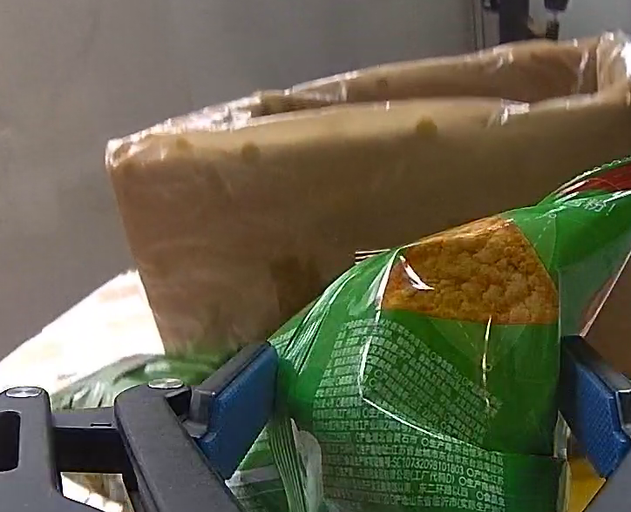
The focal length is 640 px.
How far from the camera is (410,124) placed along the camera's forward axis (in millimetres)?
272

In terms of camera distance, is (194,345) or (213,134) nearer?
(213,134)

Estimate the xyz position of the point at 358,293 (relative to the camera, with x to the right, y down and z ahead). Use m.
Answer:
(0.008, 0.007, 0.120)

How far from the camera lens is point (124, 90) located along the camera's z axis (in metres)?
1.294

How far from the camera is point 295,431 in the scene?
4.71 inches

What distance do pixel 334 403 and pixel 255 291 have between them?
0.789ft

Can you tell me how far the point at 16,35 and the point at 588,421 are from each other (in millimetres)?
1332

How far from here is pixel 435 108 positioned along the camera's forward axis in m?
0.271

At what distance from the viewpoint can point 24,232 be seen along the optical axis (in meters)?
1.265

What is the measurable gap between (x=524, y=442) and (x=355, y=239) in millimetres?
206

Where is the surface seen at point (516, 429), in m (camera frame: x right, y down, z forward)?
(0.034, 0.031, 0.108)

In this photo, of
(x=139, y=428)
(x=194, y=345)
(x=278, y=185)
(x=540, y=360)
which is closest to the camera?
(x=139, y=428)

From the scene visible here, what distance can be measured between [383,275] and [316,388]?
0.94 inches

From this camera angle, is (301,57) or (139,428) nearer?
(139,428)

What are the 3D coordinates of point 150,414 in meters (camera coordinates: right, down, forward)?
(-0.024, 0.023, 0.091)

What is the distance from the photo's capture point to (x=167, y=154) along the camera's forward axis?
0.339 m

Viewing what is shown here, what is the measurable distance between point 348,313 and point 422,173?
0.171 meters

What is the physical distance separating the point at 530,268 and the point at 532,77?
1.142ft

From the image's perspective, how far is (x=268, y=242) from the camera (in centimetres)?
33.2

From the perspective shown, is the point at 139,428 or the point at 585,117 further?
the point at 585,117

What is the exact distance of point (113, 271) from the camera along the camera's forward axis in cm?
135.1

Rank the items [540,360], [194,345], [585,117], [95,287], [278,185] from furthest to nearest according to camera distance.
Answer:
[95,287] > [194,345] > [278,185] > [585,117] > [540,360]

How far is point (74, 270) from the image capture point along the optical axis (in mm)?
1320
